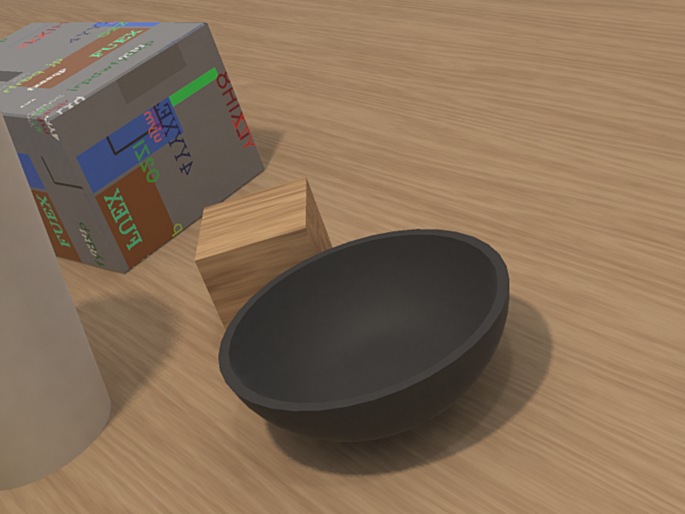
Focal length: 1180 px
Looking at the bowl at <369, 334> and pixel <102, 74>, the camera sits closer to the bowl at <369, 334>.
The box at <122, 133> lies at roughly 43.3 cm from the camera.
From the lens, pixel <646, 254> is about 34.4 cm away.
Of pixel <205, 81> and pixel <382, 246>, the more distant from the viewpoint is pixel <205, 81>.
Between the bowl at <369, 334> and pixel <102, 74>, the distance is 16.0 cm.
The camera is separated from pixel <270, 47> by 61.9 cm.
The camera sees pixel <612, 190> at a depth of 38.1 cm.
Measured from the camera, pixel <152, 37> is 45.7 cm away.
